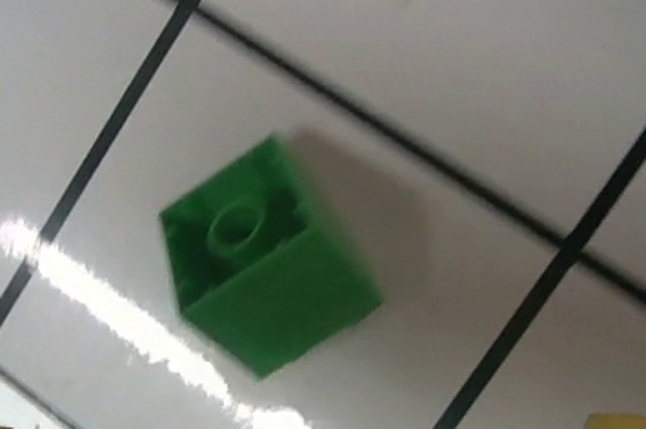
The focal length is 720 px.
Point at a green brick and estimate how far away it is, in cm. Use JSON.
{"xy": [272, 279], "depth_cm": 13.4}
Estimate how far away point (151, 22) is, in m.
0.165
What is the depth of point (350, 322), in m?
0.144
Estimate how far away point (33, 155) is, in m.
0.172
